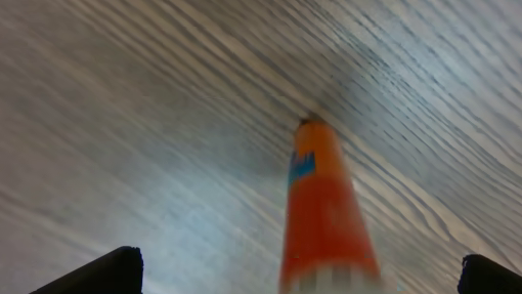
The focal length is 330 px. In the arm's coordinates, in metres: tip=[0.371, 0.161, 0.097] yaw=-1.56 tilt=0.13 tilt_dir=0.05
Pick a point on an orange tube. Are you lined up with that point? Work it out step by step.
Orange tube: pixel (327, 239)
Where the gripper would land: (297, 256)
Error right in the picture ≈ 0.009 m
Error up in the picture ≈ 0.007 m
Picture right, in the arm's axes = (cos(yaw), sin(yaw)) = (cos(-1.56), sin(-1.56)) = (0.011, -1.000)
Picture up, in the arm's axes = (-sin(yaw), cos(yaw)) = (1.000, 0.011)
Move = error right * picture right + error up * picture up = 0.009 * (0.011, -1.000) + 0.007 * (1.000, 0.011) = (0.007, -0.009) m
New position = tip + move = (0.371, 0.161) + (0.007, -0.009) = (0.378, 0.152) m
Distance to move = sqrt(0.007^2 + (-0.009)^2) = 0.011 m
Lined up (within 0.02 m)? 0.011 < 0.02, so yes
